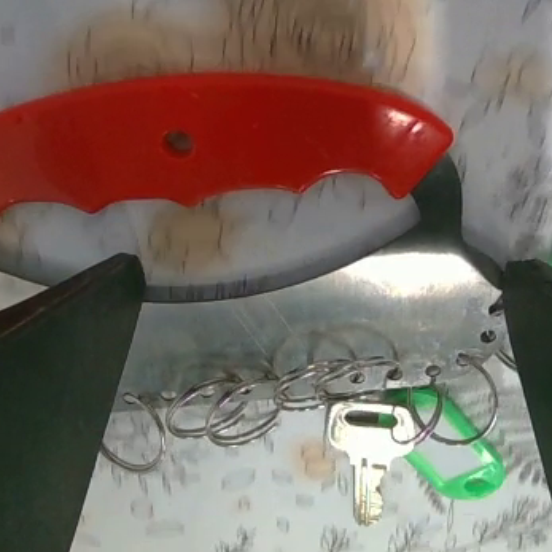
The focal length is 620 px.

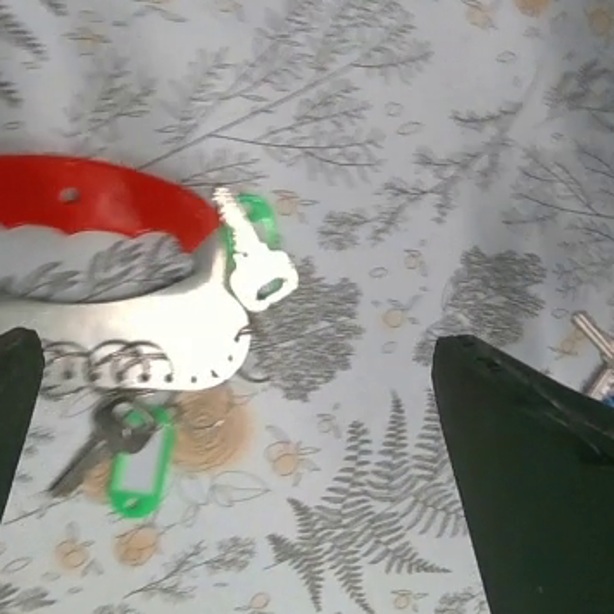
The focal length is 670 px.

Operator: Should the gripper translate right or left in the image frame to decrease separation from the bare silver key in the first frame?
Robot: right
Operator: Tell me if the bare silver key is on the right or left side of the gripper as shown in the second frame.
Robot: left
